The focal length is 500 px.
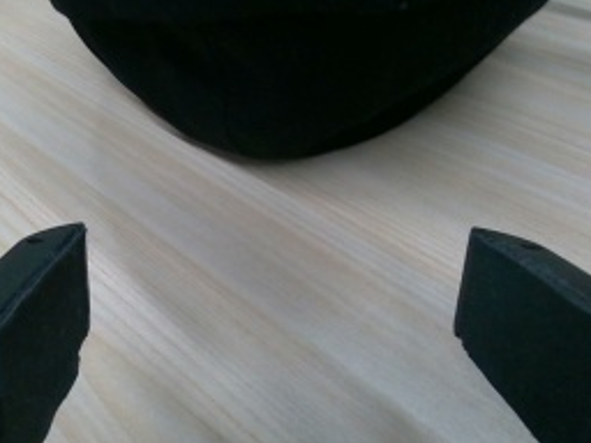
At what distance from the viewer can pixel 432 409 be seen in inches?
5.13

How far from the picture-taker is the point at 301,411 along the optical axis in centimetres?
12.8

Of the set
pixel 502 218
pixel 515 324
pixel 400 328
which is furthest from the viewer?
pixel 502 218

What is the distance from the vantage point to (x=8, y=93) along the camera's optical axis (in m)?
0.204

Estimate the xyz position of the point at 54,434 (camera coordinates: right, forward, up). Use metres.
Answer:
(-0.062, 0.122, -0.055)

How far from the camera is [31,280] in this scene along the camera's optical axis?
0.227 feet

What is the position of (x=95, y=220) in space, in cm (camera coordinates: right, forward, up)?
(-6.8, 16.3, 0.0)

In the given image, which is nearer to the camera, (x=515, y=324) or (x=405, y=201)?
(x=515, y=324)

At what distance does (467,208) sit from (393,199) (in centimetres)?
2.3

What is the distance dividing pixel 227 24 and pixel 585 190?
126 mm

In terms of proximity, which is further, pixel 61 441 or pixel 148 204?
pixel 148 204

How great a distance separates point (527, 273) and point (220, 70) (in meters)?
0.098

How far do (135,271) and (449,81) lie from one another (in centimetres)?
13.3

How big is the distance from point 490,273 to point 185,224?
0.321 ft

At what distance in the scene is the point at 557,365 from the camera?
80 millimetres

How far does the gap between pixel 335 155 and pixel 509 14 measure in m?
0.068

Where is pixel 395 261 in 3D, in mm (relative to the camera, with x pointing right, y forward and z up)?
(29, 156, -12)

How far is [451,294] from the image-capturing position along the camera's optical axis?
15.0cm

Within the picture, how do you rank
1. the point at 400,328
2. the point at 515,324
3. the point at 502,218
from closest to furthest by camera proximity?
the point at 515,324 → the point at 400,328 → the point at 502,218

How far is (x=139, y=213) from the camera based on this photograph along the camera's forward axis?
6.50 inches

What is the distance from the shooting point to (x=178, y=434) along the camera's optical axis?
123mm

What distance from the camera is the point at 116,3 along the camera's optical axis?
13.4 cm

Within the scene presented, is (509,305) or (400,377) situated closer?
(509,305)
